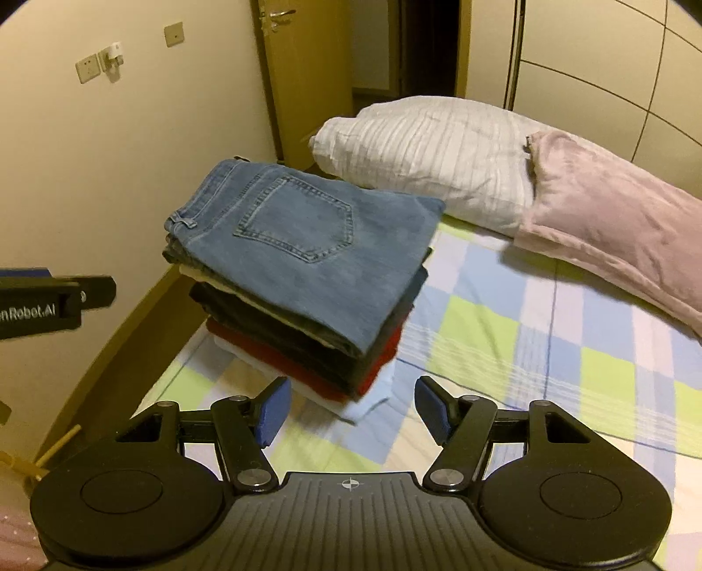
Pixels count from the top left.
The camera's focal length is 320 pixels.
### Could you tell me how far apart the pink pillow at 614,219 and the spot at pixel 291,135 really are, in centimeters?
157.1 cm

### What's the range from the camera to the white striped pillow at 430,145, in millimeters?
681 mm

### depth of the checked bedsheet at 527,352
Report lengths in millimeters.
492 mm

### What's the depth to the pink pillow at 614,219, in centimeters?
48.2 cm

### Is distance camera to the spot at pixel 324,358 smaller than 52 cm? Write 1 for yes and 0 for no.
1

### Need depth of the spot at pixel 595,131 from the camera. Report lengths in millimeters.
1274 mm

